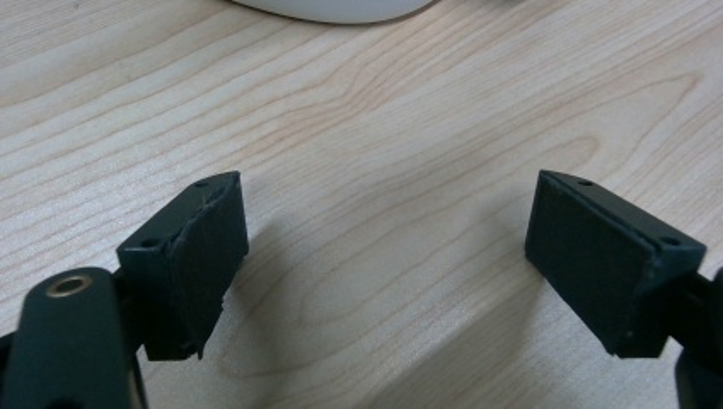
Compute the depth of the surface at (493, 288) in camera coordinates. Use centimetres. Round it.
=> ~10 centimetres
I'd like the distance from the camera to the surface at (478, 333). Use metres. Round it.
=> ~0.09 metres
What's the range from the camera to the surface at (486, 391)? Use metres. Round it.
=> ~0.09 metres
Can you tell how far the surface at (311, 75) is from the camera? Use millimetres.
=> ~128 millimetres
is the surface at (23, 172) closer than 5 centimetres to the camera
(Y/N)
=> N
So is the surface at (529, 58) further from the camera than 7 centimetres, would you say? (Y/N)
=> Y
